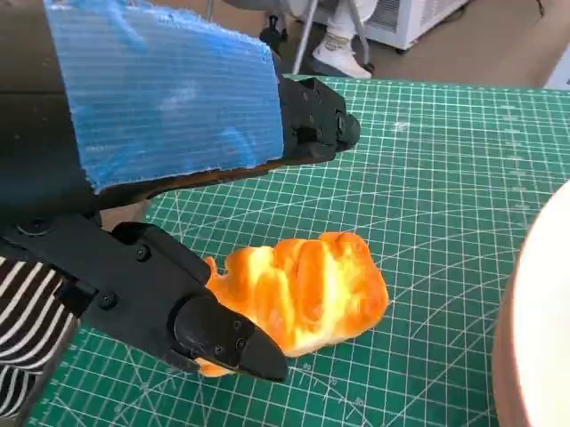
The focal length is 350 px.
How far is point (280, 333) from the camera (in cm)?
16.2
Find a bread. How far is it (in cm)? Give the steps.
Location: (313, 293)
Opposite edges: (284, 240), (314, 350)
Apparent span = sqrt((314 - 284)^2 + (350 - 240)^2) = 114 px
True span: about 5.8 cm
Depth = focal length * true span / apparent span = 350 * 5.8 / 114 = 17.8 cm
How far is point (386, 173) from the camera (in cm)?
26.1
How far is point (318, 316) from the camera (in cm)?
16.2
